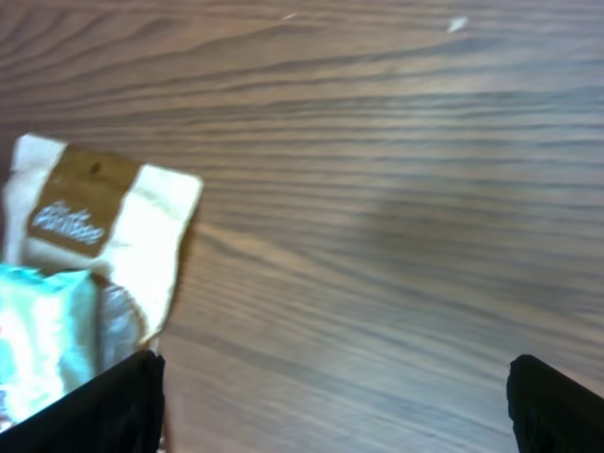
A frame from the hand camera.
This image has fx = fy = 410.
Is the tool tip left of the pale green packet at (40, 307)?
Nope
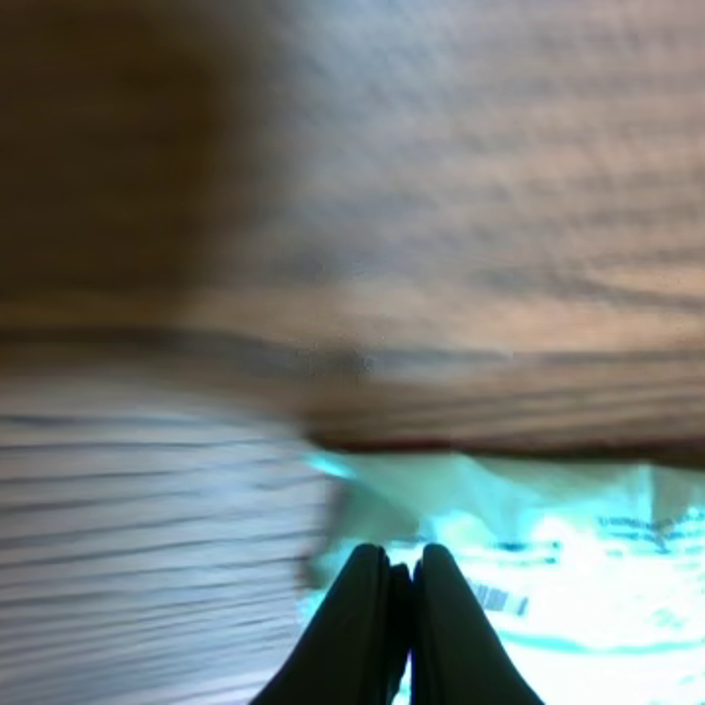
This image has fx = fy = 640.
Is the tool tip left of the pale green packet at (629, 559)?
Yep
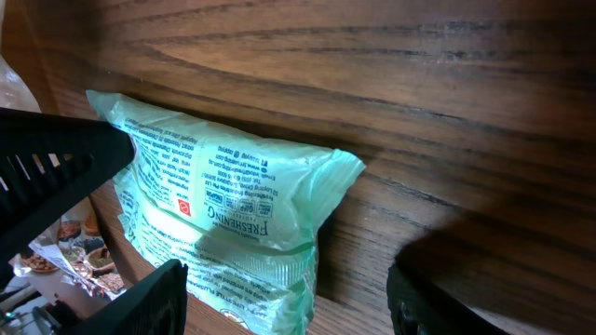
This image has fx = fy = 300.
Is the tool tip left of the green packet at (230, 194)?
Nope
